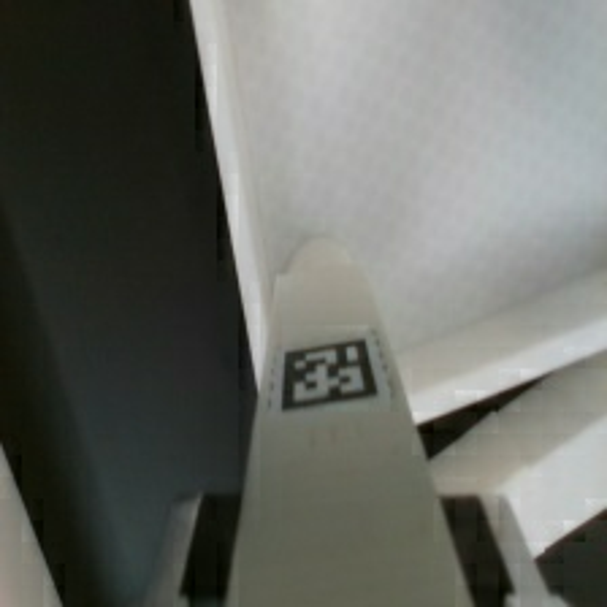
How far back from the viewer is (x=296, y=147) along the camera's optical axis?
17.1 cm

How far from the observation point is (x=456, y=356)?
0.559 ft

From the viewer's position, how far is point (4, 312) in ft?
0.605

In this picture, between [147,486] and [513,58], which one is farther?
[147,486]

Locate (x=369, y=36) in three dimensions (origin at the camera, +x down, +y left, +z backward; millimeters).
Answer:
(-57, -24, -165)

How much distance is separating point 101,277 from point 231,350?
5.7 centimetres

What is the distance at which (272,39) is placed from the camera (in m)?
0.166

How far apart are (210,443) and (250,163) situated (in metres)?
0.072

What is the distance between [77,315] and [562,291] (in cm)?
20.2

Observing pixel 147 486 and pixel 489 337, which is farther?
pixel 147 486

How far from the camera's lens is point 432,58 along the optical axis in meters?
0.165

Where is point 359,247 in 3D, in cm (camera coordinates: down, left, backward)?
(-1.2, -2.1, -17.5)

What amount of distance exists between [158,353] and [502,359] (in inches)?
5.51

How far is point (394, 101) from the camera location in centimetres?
16.8

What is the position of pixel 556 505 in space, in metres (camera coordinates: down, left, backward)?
(0.042, -0.091, -0.156)

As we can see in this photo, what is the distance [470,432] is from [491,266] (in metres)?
0.041

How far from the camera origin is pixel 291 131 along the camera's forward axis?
0.558ft

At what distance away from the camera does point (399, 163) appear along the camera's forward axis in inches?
6.72

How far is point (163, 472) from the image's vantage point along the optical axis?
19.2 cm

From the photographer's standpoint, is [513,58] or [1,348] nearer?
[513,58]

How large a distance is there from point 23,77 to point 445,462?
19.4cm
